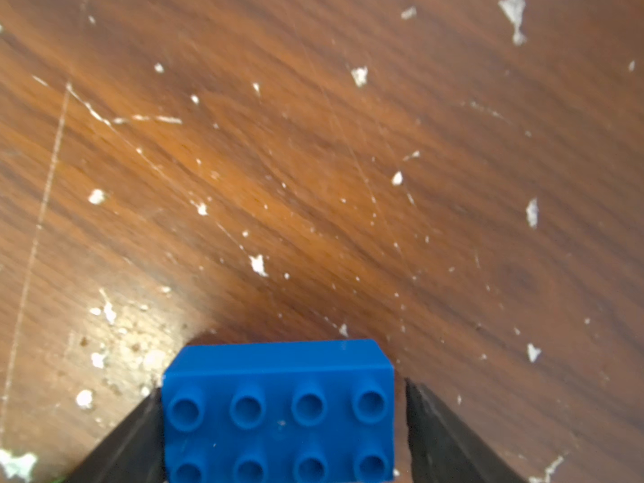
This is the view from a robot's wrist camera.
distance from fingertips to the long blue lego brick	1.7 centimetres
